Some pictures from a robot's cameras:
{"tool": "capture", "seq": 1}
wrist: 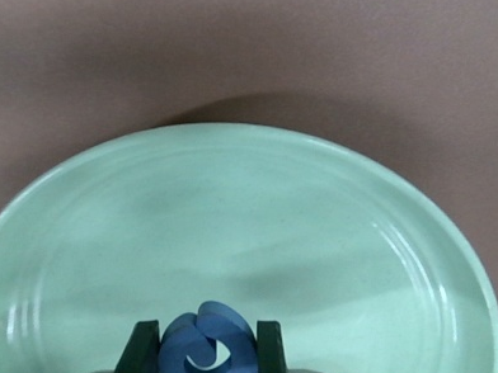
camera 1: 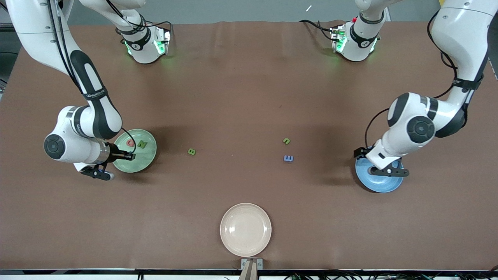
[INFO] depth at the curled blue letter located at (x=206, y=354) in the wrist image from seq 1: 14.7 centimetres
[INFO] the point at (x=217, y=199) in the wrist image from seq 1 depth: 17.6 centimetres
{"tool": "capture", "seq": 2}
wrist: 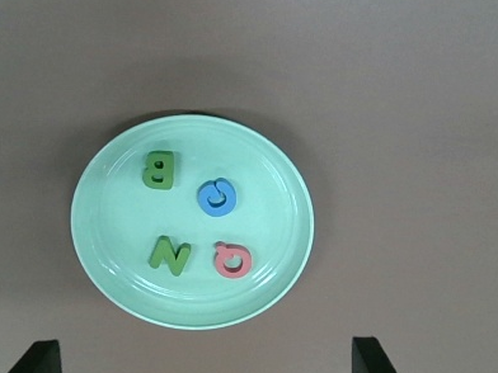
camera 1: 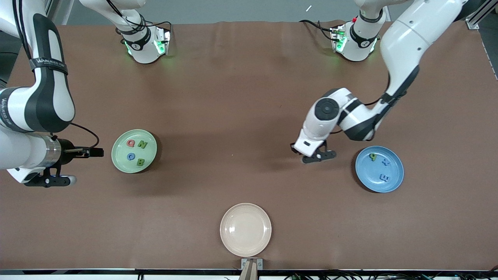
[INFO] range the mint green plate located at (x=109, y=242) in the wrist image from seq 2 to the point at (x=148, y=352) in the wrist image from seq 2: 13.1 centimetres
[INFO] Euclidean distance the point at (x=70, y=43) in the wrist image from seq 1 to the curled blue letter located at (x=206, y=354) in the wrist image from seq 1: 11.0 centimetres
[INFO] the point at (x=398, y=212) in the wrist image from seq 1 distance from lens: 16.6 centimetres
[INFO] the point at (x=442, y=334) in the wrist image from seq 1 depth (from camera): 18.6 centimetres
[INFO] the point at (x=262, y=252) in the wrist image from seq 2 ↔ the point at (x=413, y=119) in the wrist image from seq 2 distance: 16.9 centimetres
